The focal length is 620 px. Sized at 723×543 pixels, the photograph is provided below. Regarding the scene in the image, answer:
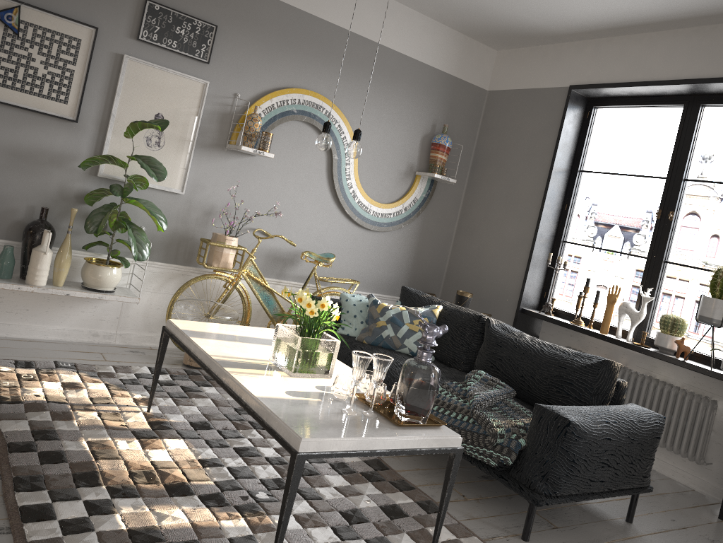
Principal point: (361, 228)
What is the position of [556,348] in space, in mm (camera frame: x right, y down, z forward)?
(1104, 675, 3533)

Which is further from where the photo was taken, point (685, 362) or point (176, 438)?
point (685, 362)

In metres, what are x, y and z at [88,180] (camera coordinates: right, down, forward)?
(-1.76, -0.31, 4.03)

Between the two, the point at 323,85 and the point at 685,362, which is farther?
the point at 323,85

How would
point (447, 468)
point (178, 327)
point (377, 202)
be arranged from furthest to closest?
1. point (377, 202)
2. point (178, 327)
3. point (447, 468)

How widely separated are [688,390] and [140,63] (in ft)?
13.8

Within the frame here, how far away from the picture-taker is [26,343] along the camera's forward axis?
151 inches

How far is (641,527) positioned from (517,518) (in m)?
0.75

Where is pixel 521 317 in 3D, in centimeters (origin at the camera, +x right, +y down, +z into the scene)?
(129, 72, 505)

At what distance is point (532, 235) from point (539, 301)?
554 millimetres

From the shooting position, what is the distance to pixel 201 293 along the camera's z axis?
15.0ft

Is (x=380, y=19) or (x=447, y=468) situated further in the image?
(x=380, y=19)

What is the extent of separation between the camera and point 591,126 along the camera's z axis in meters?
5.08

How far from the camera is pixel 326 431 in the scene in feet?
6.81

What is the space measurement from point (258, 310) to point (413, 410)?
8.76 feet

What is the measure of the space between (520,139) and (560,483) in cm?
328

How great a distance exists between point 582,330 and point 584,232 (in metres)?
38.5

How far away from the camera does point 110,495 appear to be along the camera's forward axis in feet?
7.67

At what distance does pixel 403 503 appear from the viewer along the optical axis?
281 cm

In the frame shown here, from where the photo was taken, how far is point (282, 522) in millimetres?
1956

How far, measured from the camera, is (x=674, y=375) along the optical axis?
4258 millimetres

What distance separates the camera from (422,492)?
298 centimetres

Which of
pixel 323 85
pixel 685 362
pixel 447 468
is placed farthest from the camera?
pixel 323 85
